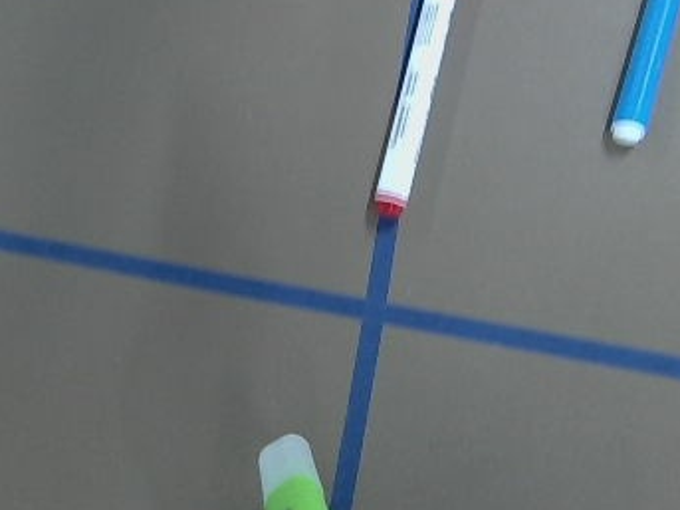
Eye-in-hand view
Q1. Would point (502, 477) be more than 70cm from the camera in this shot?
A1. No

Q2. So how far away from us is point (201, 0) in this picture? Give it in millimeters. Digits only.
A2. 468

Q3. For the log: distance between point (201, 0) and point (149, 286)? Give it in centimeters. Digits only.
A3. 15.2

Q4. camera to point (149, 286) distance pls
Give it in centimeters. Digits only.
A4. 44.7

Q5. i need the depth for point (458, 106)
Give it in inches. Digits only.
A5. 17.9

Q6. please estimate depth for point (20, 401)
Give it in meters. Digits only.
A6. 0.441

